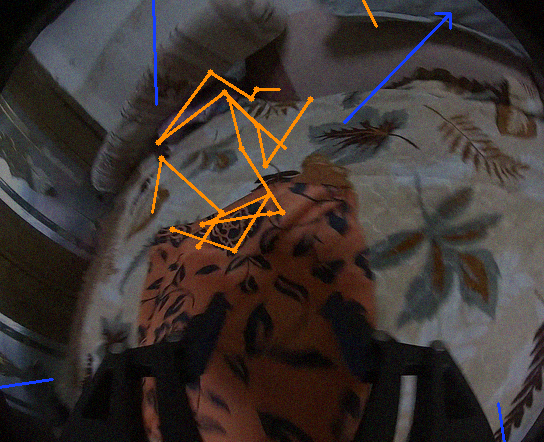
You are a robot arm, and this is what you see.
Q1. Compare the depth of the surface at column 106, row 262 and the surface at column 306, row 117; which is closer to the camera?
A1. Of the surface at column 106, row 262 and the surface at column 306, row 117, the one in front from the camera's view is the surface at column 306, row 117.

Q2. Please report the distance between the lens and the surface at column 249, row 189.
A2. The range from the camera to the surface at column 249, row 189 is 27.8 cm.

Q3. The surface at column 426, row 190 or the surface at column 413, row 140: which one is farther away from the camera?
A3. Of the surface at column 426, row 190 and the surface at column 413, row 140, the one with the larger depth is the surface at column 413, row 140.

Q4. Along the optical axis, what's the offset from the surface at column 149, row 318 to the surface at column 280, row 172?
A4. The extra depth of the surface at column 280, row 172 over the surface at column 149, row 318 is 8.4 cm.

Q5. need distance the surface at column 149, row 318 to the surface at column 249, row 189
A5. The direct distance between the surface at column 149, row 318 and the surface at column 249, row 189 works out to 20.6 cm.

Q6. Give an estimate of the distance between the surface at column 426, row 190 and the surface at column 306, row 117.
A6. Taking depth into account, the surface at column 426, row 190 and the surface at column 306, row 117 are 23.3 cm apart.

